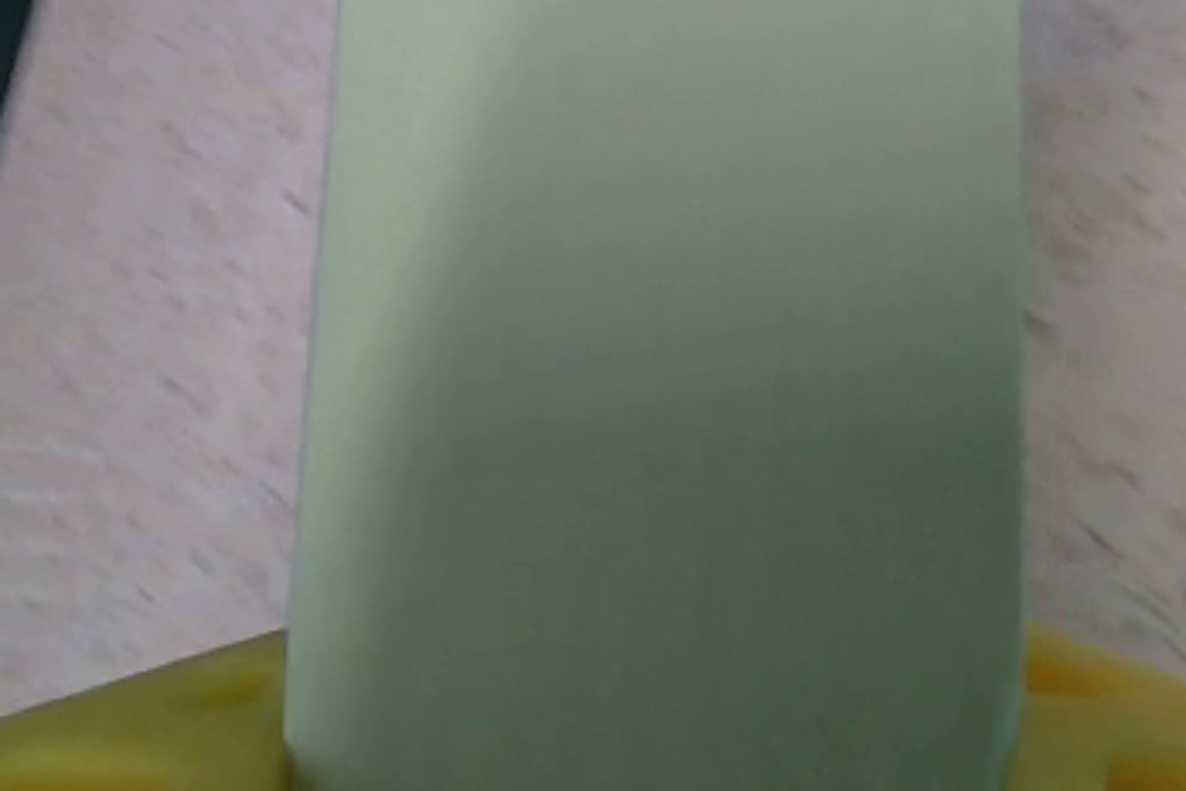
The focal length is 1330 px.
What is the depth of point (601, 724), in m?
0.07
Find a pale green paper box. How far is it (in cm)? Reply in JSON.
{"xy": [652, 687], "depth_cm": 6.9}
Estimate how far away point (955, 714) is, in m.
0.07
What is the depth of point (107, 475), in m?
0.35
